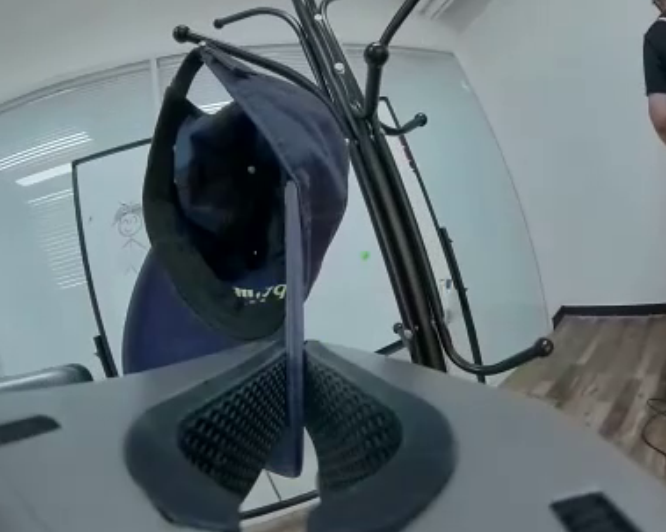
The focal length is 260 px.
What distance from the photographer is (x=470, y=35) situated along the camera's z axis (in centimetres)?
153.2

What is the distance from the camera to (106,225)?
62.0 centimetres

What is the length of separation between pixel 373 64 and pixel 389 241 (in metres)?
0.186

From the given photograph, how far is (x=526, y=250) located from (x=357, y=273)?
5.372ft

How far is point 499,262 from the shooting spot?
167.3 cm

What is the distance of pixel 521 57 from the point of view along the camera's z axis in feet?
4.309

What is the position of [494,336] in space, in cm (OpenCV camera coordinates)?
(105.7, 48.5, 165.2)

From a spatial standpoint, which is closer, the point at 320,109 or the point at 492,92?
the point at 320,109

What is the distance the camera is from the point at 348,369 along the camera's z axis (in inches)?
3.71

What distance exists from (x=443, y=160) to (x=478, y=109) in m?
0.684

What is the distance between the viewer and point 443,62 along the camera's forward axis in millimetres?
1609

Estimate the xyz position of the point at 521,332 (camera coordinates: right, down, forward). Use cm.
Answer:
(134.6, 51.6, 175.5)

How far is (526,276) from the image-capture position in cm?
177.7

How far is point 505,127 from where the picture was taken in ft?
5.389

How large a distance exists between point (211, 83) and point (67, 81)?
812mm

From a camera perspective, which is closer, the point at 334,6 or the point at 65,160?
the point at 65,160

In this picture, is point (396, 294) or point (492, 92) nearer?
point (396, 294)
